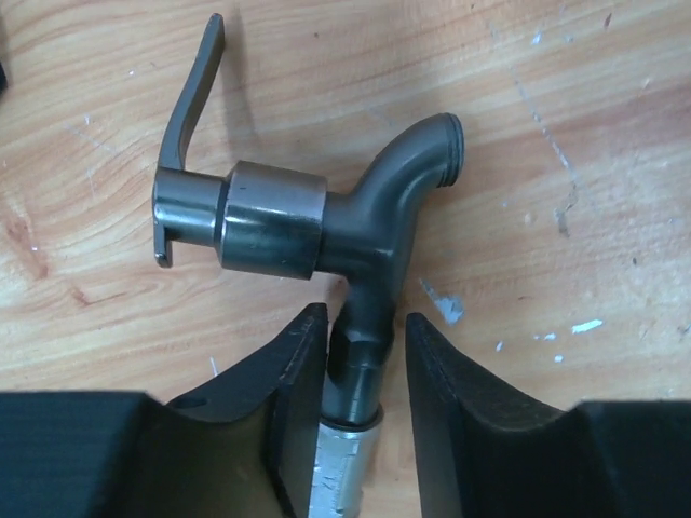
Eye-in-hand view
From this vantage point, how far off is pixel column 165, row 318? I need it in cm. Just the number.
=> 18.0
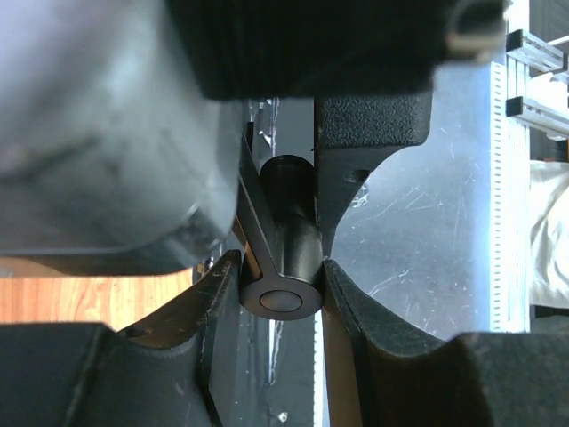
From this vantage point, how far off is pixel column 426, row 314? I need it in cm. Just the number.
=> 50.7
